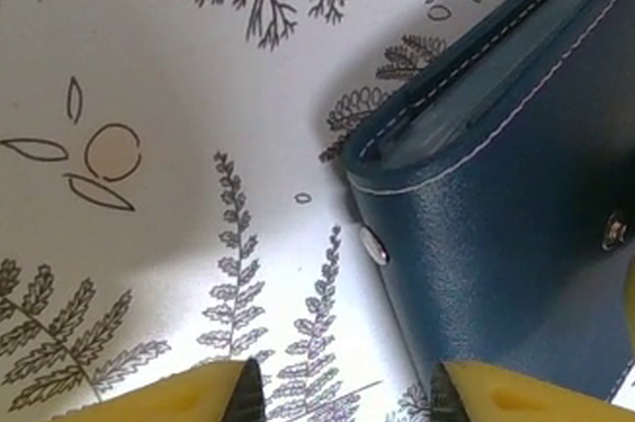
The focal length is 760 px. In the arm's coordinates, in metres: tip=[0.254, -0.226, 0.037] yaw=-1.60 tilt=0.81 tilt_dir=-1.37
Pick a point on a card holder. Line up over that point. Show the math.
Card holder: at (511, 175)
Spot straight below the gripper: (228, 323)
Offset right in the image ≈ 0.041 m
Offset up in the image ≈ 0.016 m
Image right, in the arm's axes = (cos(yaw), sin(yaw)) = (cos(-1.60), sin(-1.60)) = (-0.029, -1.000)
Image up, in the arm's axes = (-sin(yaw), cos(yaw)) = (1.000, -0.029)
Move = offset right × image right + offset up × image up = 0.041 × (-0.029, -1.000) + 0.016 × (1.000, -0.029) = (0.015, -0.041) m
Goal = tip + move = (0.254, -0.226) + (0.015, -0.041) = (0.269, -0.267) m
Length of the move = √(0.015² + (-0.041)²) = 0.044 m
Lined up already (within 0.02 m)? 0.044 ≥ 0.02, so no
